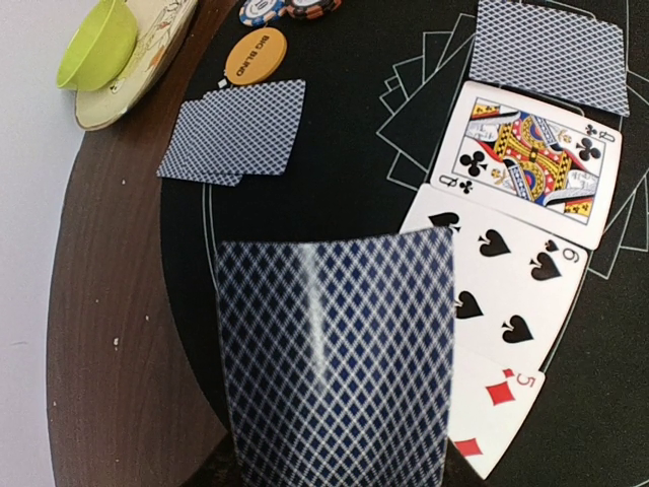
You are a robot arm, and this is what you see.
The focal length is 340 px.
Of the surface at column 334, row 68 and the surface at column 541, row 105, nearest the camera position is the surface at column 541, row 105.
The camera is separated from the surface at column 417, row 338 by 6.5 cm.
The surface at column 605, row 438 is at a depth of 10.9 cm.
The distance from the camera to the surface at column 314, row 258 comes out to 6.8 cm.
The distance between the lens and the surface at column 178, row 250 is 21.5 cm.
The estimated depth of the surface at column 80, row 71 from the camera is 22.2 cm.
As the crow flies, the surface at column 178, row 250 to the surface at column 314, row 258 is 17.9 cm.
